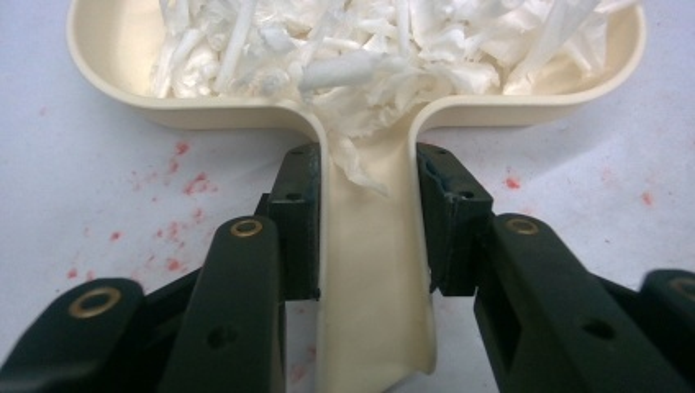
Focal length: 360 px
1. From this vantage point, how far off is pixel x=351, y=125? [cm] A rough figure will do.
10 centimetres.
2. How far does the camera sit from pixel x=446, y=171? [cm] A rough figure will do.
8 centimetres.
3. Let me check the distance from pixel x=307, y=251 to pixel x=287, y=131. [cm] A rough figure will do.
5 centimetres.
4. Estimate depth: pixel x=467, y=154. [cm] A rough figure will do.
12 centimetres.
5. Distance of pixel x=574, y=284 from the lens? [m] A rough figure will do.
0.06 metres.
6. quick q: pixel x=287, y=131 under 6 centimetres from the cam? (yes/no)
No.
